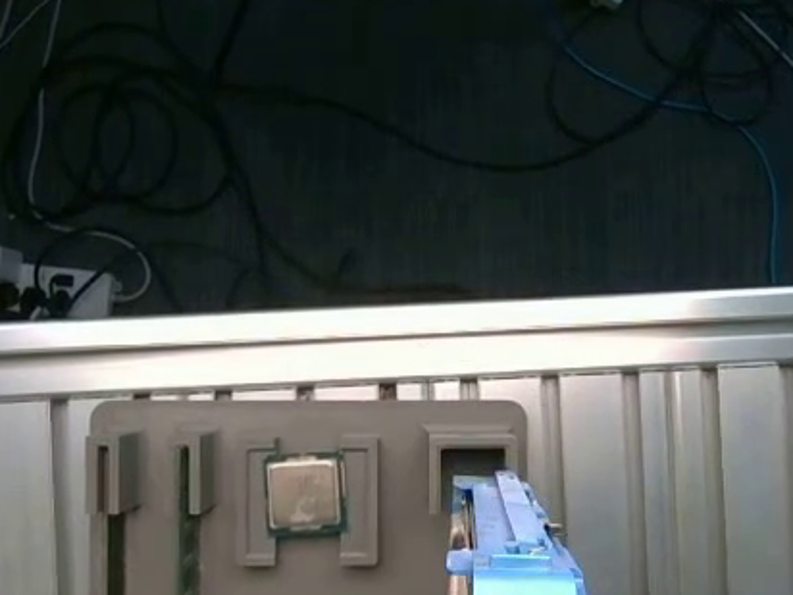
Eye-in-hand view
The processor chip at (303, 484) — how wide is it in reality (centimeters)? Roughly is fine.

3 centimeters.

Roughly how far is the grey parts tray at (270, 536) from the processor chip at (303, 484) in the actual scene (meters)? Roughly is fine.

0.03 meters.

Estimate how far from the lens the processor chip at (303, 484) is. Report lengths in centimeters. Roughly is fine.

35 centimeters.

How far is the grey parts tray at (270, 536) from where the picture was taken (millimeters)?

352 millimeters.

